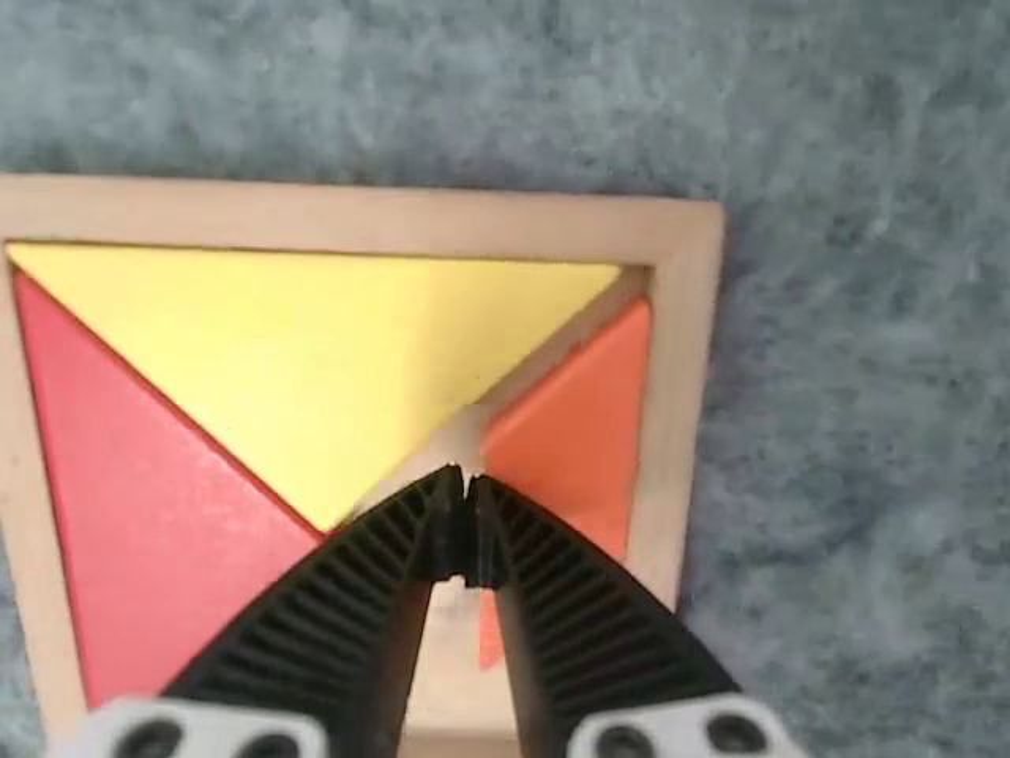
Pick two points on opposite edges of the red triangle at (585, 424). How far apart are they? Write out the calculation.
Actual span ≈ 2.3 cm
Edges: (500, 416), (638, 430)
Span in the image = √((638 − 500)² + (430 − 416)²) = 139 px
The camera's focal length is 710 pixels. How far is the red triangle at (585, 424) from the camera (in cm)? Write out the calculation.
Distance from the camera = focal length × actual span / span in the image = 710 × 2.3 / 139 = 11.7 cm
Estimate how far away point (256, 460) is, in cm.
12.3
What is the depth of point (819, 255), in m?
0.118
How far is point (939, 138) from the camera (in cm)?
11.2
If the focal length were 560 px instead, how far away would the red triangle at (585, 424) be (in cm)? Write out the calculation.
Distance from the camera = focal length × actual span / span in the image = 560 × 2.3 / 139 = 9.3 cm
